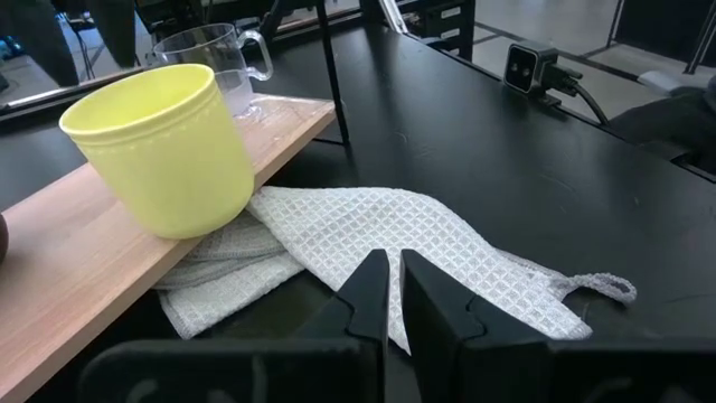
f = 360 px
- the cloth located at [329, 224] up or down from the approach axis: Down
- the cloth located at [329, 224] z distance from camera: 10 inches
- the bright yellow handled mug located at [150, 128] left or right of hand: Left
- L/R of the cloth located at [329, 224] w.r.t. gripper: Left
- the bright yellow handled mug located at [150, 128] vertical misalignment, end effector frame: 1 inch up
